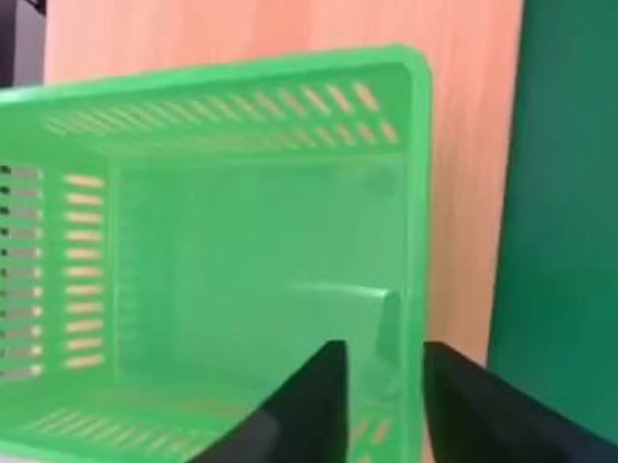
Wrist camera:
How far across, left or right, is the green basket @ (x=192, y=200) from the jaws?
Left: 0.064 meters.
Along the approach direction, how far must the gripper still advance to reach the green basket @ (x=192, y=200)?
Around 0.093 meters.
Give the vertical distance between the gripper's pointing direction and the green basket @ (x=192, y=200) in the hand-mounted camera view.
Up: 0.017 meters.
